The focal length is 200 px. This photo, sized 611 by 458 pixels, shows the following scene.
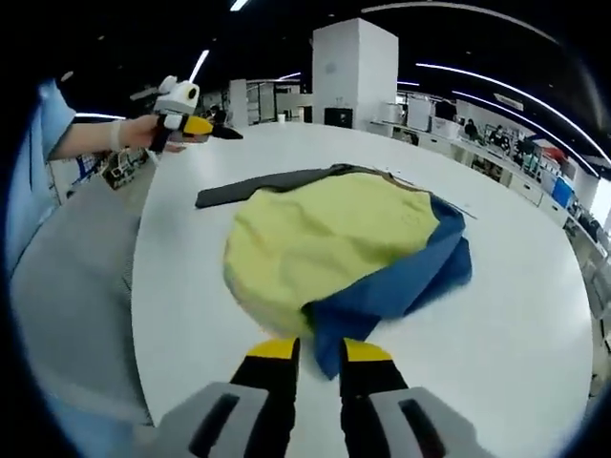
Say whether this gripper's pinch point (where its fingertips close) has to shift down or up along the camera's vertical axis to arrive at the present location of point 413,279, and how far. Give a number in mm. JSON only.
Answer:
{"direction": "up", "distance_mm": 25}

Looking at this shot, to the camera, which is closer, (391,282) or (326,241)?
(391,282)

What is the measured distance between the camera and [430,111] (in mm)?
1663

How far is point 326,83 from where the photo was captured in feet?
8.02

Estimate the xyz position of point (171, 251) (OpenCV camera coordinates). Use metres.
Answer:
(-0.214, 0.011, 0.243)

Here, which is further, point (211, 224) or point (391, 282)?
point (211, 224)

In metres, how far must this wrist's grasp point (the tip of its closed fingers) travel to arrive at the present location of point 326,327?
0.008

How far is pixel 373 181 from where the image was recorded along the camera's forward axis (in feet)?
1.26

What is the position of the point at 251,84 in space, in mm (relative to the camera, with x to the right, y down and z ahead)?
(-1849, -4606, 4225)

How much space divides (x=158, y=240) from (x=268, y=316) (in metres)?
0.25

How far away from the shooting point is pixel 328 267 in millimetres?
196

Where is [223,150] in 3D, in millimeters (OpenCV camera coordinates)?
(-396, -404, 735)

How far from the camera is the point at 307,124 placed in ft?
4.09

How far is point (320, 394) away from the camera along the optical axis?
0.12 m

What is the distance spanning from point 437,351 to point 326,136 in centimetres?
91.4

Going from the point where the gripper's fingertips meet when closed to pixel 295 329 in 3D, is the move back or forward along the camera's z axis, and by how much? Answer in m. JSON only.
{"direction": "forward", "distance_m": 0.029}

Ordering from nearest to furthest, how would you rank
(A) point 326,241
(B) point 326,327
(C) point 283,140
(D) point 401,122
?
(B) point 326,327
(A) point 326,241
(C) point 283,140
(D) point 401,122

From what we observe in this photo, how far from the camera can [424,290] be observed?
18.1 centimetres

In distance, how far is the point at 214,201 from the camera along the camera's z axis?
349 mm

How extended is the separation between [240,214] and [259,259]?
0.06 metres

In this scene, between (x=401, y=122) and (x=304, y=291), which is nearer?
(x=304, y=291)

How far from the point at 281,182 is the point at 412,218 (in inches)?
10.09

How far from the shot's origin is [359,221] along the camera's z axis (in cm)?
25.6

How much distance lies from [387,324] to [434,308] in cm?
5.9

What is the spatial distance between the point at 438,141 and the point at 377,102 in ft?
4.33

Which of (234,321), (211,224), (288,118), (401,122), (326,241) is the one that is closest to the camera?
(234,321)

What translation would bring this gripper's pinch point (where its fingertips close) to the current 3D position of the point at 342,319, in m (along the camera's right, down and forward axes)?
(0.008, 0.001, 0.014)
